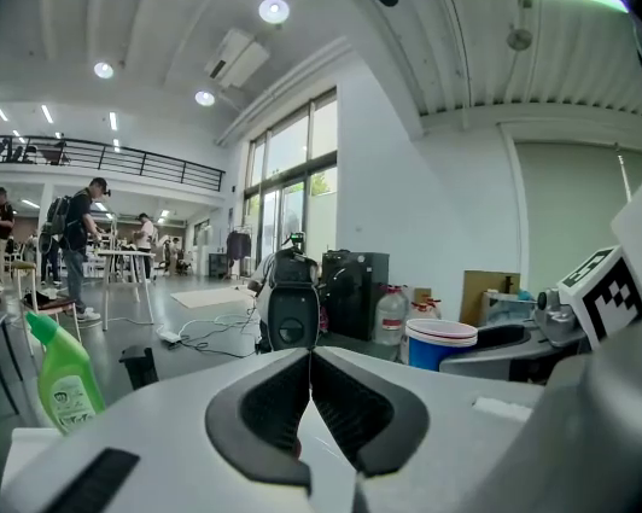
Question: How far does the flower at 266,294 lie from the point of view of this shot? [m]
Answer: I can't tell, because I don't see any flower.

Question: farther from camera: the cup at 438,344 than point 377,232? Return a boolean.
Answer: False

